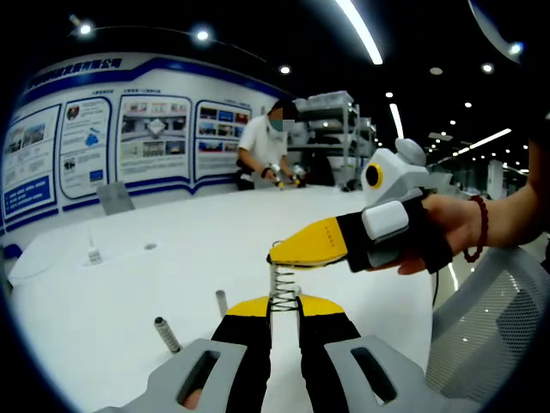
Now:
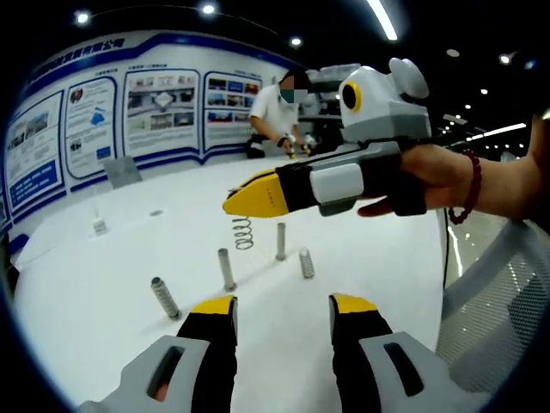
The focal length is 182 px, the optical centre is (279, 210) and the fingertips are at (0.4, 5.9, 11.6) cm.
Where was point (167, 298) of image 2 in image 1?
[169, 336]
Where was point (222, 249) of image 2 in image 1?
[219, 291]
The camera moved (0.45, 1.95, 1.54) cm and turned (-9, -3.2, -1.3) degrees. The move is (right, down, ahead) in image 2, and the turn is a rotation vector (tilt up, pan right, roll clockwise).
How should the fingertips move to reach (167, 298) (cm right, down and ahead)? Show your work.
In image 1: (169, 336)
Lens distortion: too large to triangulate
Depth ≈ 14.3 cm
Right of the camera ≈ -11.4 cm
Down from the camera ≈ 8.9 cm
Offset = (right, down, depth) - fingertips = (-11.4, 8.9, 14.3) - (0.4, 5.9, 11.6) = (-11.8, 3.0, 2.7) cm
Would closing now pinch that exact spot? no
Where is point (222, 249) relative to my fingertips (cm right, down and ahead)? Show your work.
In image 1: (219, 291)
Lens distortion: too large to triangulate
Depth ≈ 19.3 cm
Right of the camera ≈ -6.4 cm
Down from the camera ≈ 4.4 cm
Offset = (right, down, depth) - fingertips = (-6.4, 4.4, 19.3) - (0.4, 5.9, 11.6) = (-6.8, -1.5, 7.7) cm
Would closing now pinch that exact spot? no
